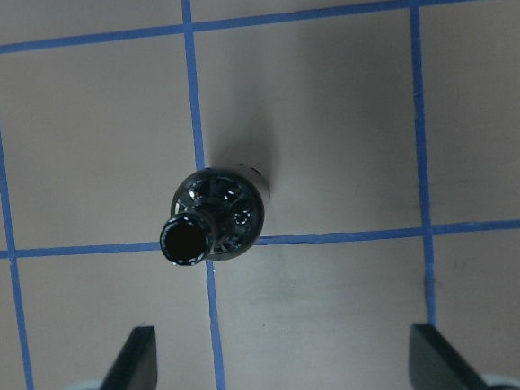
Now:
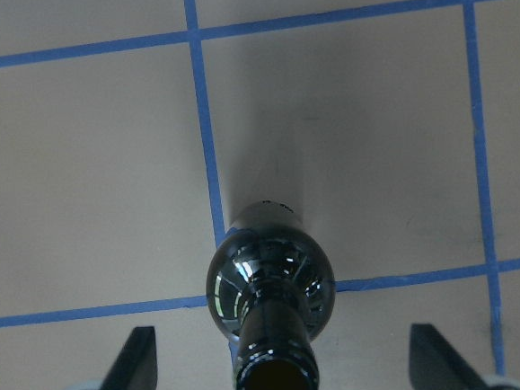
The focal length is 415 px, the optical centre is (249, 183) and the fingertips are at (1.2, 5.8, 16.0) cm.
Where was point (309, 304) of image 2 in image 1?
[238, 222]
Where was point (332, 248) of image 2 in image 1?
[292, 206]
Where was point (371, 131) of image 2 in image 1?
[328, 112]
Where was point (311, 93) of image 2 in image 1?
[280, 79]
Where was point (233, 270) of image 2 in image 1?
[189, 196]
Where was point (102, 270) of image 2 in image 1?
[110, 215]
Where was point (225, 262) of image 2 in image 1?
[183, 192]
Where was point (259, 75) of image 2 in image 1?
[239, 62]
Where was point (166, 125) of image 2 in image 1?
[163, 100]
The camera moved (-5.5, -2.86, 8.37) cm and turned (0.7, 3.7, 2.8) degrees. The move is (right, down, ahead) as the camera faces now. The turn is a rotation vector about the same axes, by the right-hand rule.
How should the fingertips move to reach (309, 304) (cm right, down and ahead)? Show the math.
Same point in image 1: (238, 222)
Lens distortion: small
Corrected for the turn = (238, 222) rotated by (-0.7, -3.7, -2.8) degrees = (213, 228)
Parallax in x = 213 - 309 = -96 px
Pixels from centre = 213 - 249 = -36 px
Depth = (focal length · move right - pixels from centre · move ahead) / parallax = (415 · (-5.5) - (-36) · 8.37) / (-96) = (-2282.5 - (-301.32)) / (-96) = -1981.18 / (-96) = 20.6 cm
Right of the camera = (x - centre x) · depth / focal length = (309 - 249) · 20.6 / 415 = 3.0 cm
Down from the camera = (y - centre y) · depth / focal length = (304 - 183) · 20.6 / 415 = 6.0 cm
From the fingertips = (right, down, depth) - fingertips = (3.0, 6.0, 20.6) - (1.2, 5.8, 16.0) = (1.8, 0.2, 4.6) cm
Between the fingers? no
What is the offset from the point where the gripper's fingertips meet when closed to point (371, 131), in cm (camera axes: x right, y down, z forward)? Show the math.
Same point in image 1: (328, 112)
Lens distortion: small
Corrected for the turn = (328, 112) rotated by (-0.7, -3.7, -2.8) degrees = (297, 115)
Parallax in x = 297 - 371 = -74 px
Pixels from centre = 297 - 249 = 48 px
Depth = (focal length · move right - pixels from centre · move ahead) / parallax = (415 · (-5.5) - 48 · 8.37) / (-74) = (-2282.5 - 401.76) / (-74) = -2684.26 / (-74) = 36.3 cm
Right of the camera = (x - centre x) · depth / focal length = (371 - 249) · 36.3 / 415 = 10.7 cm
Down from the camera = (y - centre y) · depth / focal length = (131 - 183) · 36.3 / 415 = -4.5 cm
From the fingertips = (right, down, depth) - fingertips = (10.7, -4.5, 36.3) - (1.2, 5.8, 16.0) = (9.5, -10.3, 20.3) cm
Between the fingers? no
